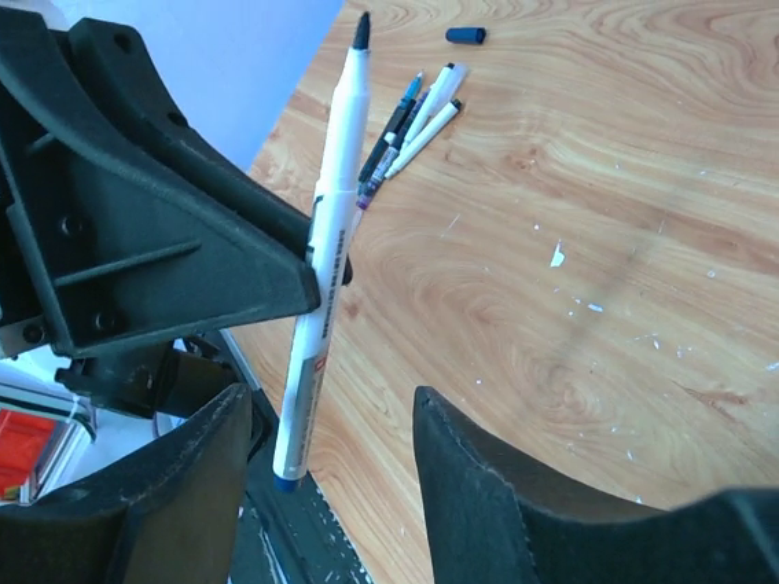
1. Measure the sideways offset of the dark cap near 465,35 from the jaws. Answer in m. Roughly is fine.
0.11 m right.
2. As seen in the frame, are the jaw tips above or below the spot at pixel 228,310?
Below.
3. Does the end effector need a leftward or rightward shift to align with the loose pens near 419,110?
Right.
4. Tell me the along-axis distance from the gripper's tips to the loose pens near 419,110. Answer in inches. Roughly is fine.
14 in.
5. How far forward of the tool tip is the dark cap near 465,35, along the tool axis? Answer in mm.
381 mm.
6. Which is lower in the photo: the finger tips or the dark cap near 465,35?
The finger tips.
